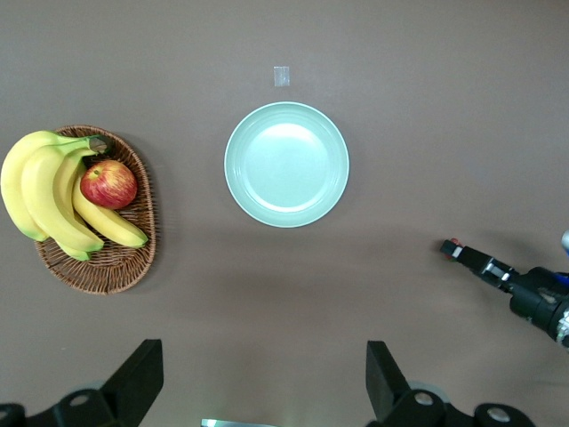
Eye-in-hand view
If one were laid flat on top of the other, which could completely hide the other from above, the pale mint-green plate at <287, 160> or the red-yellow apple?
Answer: the pale mint-green plate
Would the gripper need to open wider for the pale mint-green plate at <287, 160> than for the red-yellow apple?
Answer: yes
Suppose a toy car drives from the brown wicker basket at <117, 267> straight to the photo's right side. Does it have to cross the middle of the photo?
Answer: yes
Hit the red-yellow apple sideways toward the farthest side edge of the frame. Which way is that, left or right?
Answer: right
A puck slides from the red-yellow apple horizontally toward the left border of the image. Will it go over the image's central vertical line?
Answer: no
